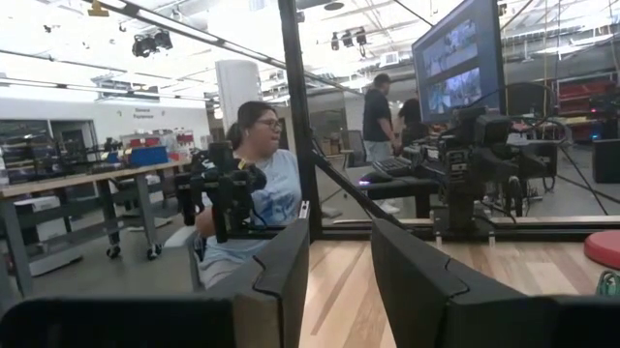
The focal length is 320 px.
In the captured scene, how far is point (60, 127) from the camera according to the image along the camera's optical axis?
4703 mm

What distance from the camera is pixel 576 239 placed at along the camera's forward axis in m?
0.634

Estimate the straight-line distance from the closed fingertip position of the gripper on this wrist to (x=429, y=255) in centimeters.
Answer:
3.7

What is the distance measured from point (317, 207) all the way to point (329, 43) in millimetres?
5123

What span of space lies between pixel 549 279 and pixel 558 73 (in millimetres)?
5627

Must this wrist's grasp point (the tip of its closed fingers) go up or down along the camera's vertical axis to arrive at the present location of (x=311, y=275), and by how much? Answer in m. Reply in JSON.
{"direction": "down", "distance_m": 0.178}

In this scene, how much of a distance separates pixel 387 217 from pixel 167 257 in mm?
3194

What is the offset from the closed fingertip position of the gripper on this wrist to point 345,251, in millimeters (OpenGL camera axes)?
(68, -155, -617)

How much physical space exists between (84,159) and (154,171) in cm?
70.1

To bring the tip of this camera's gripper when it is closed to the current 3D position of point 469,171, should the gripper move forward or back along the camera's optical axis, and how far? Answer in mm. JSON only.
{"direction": "forward", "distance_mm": 445}

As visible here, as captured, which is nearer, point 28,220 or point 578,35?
point 28,220

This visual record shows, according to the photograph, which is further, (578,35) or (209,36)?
(578,35)

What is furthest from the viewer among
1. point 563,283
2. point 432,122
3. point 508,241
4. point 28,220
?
point 28,220

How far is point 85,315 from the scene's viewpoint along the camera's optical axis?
0.036m

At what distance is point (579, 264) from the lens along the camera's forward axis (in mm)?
541

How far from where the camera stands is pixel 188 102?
5336 mm

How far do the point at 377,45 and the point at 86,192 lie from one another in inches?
187.00

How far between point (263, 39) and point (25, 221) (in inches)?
142.90

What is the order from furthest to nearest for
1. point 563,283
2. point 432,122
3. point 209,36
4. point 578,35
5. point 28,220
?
1. point 578,35
2. point 209,36
3. point 28,220
4. point 432,122
5. point 563,283

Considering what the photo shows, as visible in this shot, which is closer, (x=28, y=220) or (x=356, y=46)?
(x=28, y=220)

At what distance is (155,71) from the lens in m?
5.097

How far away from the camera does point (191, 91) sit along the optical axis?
529.3 centimetres

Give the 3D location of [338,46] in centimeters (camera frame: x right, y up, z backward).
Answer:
(47.2, 221.5, -539.5)

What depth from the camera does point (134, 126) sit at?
16.954 ft

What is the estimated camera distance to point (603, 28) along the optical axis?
4.515m

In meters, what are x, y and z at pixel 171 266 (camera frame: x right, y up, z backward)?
(-1.358, -0.882, -3.072)

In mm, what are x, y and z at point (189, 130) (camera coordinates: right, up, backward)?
(-2064, 768, -5354)
